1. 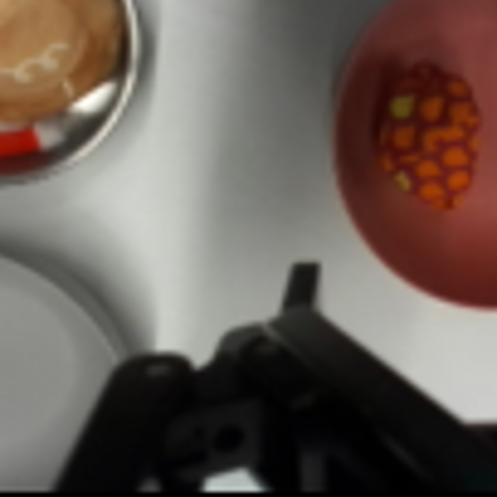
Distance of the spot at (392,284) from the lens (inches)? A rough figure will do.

13in

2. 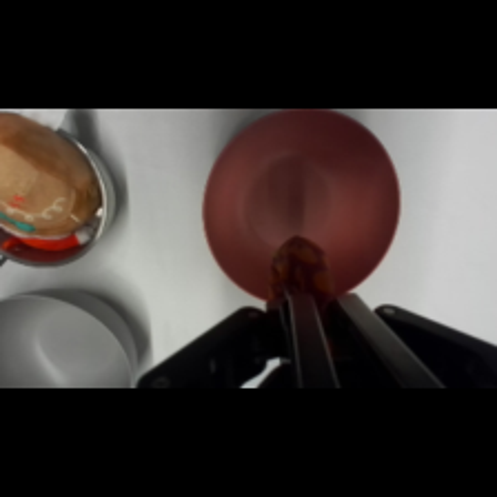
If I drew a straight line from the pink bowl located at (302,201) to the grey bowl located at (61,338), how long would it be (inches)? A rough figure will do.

13in

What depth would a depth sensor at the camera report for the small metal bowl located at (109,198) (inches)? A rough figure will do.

10in

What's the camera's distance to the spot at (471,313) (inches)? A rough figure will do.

13in

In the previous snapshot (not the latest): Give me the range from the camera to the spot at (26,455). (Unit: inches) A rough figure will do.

15in

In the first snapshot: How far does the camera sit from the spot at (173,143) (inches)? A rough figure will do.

13in

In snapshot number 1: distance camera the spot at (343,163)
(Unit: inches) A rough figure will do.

11in

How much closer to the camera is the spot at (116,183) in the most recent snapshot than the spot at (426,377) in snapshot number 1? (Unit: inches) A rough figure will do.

3in

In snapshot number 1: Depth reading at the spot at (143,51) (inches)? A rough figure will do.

12in

